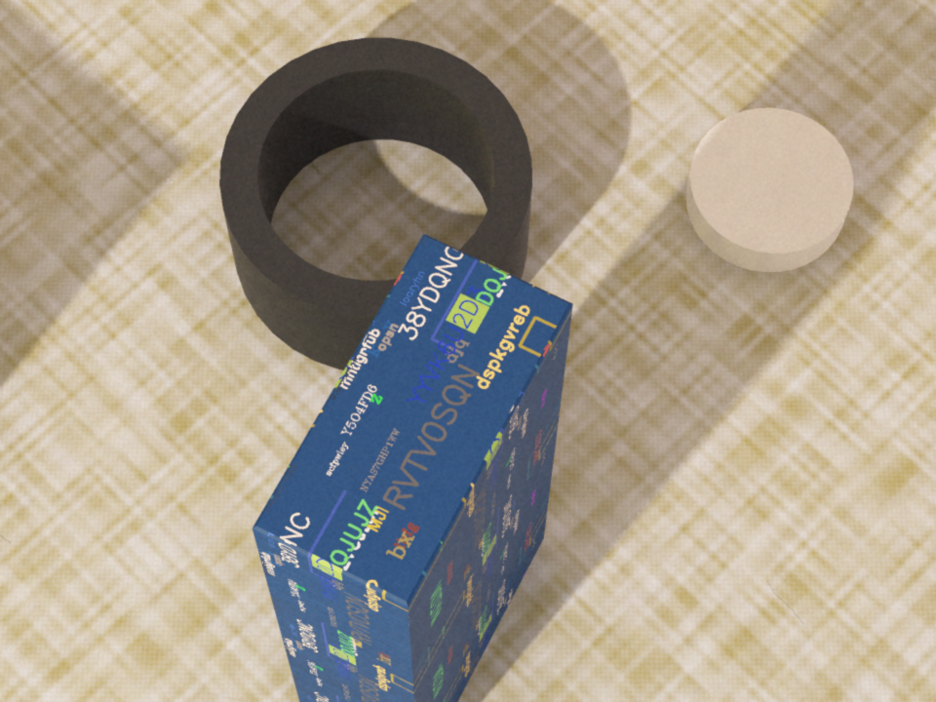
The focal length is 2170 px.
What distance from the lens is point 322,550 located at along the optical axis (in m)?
0.50

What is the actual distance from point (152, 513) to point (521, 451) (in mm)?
186

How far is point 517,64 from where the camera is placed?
0.77m

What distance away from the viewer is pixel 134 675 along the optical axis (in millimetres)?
679

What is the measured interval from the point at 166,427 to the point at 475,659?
0.13m

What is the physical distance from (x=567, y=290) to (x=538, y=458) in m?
0.14

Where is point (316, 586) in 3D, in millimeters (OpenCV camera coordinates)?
(-36, 57, 522)

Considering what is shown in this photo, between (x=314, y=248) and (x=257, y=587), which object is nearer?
(x=257, y=587)

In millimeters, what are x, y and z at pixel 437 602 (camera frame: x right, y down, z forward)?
(-8, 62, 537)

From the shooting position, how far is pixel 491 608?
2.134 ft

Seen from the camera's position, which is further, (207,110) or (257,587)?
(207,110)

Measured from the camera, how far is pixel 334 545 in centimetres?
50.1

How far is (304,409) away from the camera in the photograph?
71.4 centimetres

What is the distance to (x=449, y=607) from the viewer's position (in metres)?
0.56

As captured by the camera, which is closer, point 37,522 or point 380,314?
point 380,314

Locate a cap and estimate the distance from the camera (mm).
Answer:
(768, 189), 730 mm

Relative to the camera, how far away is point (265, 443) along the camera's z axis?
0.71 m

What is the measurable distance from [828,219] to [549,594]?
0.517ft
